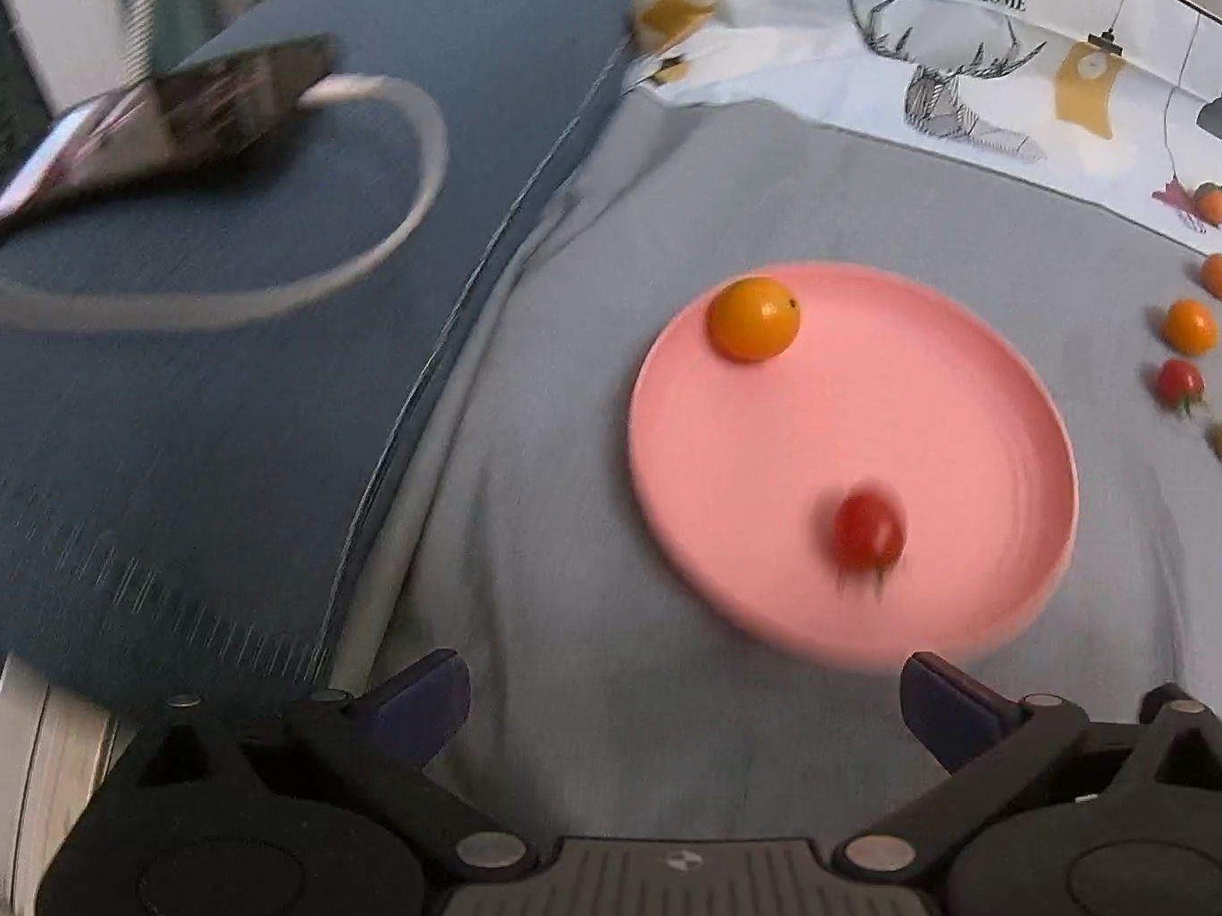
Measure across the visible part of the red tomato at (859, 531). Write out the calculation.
Physical size ≈ 3.1 cm
Opposite edges: (828, 528), (907, 537)
Apparent size = √((907 - 828)² + (537 - 528)²) = 80 px
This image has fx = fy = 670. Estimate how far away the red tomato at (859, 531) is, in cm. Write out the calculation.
Depth = focal length × physical size / apparent size = 670 × 3.1 / 80 = 26.0 cm
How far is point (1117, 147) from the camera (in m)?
0.447
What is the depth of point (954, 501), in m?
0.273
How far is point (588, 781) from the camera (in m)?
0.215
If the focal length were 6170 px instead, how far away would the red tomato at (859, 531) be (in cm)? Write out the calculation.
Depth = focal length × physical size / apparent size = 6170 × 3.1 / 80 = 239.1 cm
